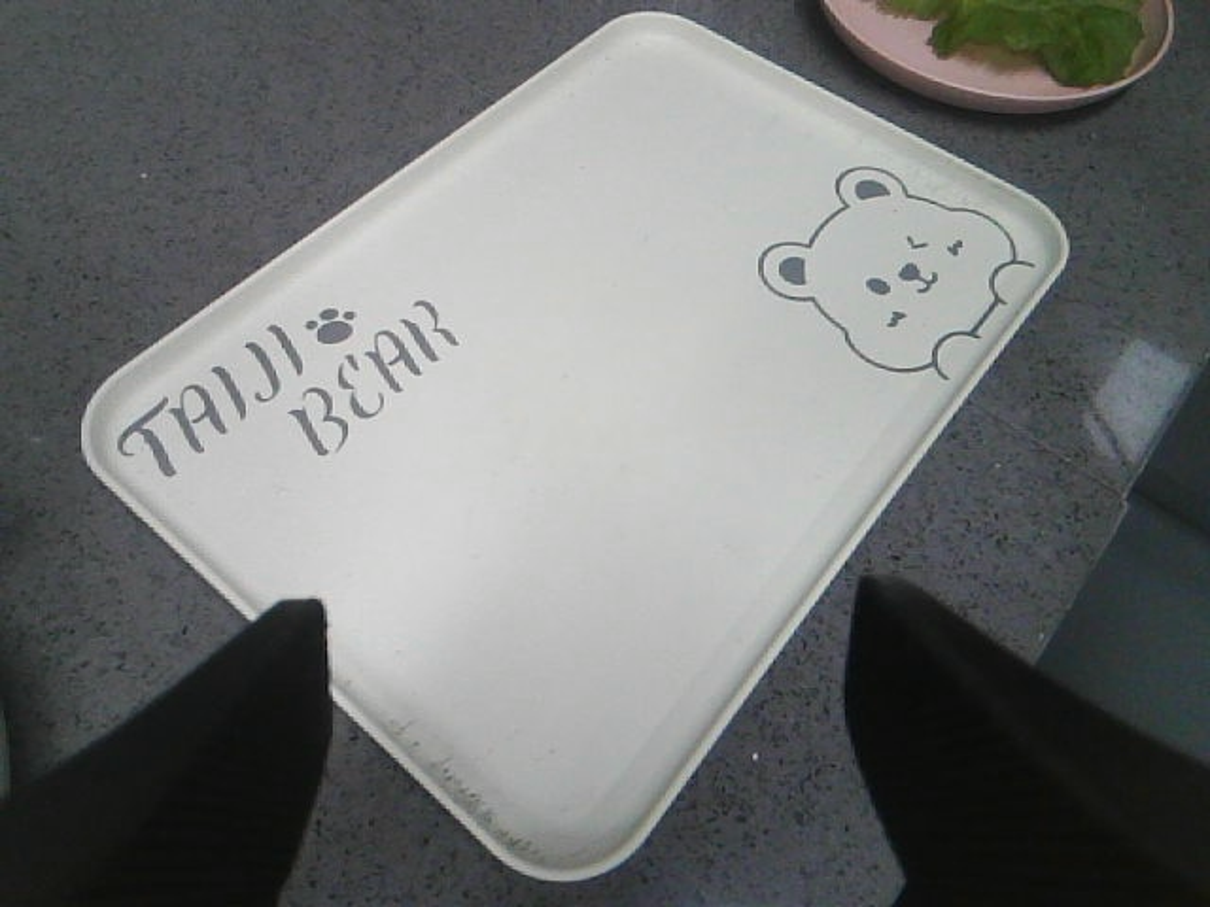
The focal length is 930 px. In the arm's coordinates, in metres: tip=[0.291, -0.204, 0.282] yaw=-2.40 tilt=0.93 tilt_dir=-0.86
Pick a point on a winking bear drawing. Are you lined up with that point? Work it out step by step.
Winking bear drawing: at (900, 269)
Going straight down, the gripper lands at: (539, 852)
Gap right in the image ≈ 0.161 m
Gap up in the image ≈ 0.247 m
Image right, in the arm's axes = (cos(yaw), sin(yaw)) = (cos(-2.40), sin(-2.40)) = (-0.737, -0.675)
Image up, in the arm's axes = (-sin(yaw), cos(yaw)) = (0.675, -0.737)
Move = gap right × image right + gap up × image up = 0.161 × (-0.737, -0.675) + 0.247 × (0.675, -0.737) = (0.048, -0.291) m
Goal = tip + move = (0.291, -0.204) + (0.048, -0.291) = (0.339, -0.495) m
Length of the move = √(0.048² + (-0.291)²) = 0.295 m
Lined up (within 0.02 m)? 0.295 ≥ 0.02, so no
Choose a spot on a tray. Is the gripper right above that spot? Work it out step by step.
Tray: at (570, 410)
Going straight down, the gripper lands at: (539, 852)
Gap right in the image ≈ 0.008 m
Gap up in the image ≈ 0.166 m
Image right, in the arm's axes = (cos(yaw), sin(yaw)) = (cos(-2.40), sin(-2.40)) = (-0.737, -0.675)
Image up, in the arm's axes = (-sin(yaw), cos(yaw)) = (0.675, -0.737)
Move = gap right × image right + gap up × image up = 0.008 × (-0.737, -0.675) + 0.166 × (0.675, -0.737) = (0.106, -0.128) m
Goal = tip + move = (0.291, -0.204) + (0.106, -0.128) = (0.397, -0.332) m
Length of the move = √(0.106² + (-0.128)²) = 0.166 m
Lined up (within 0.02 m)? 0.166 ≥ 0.02, so no
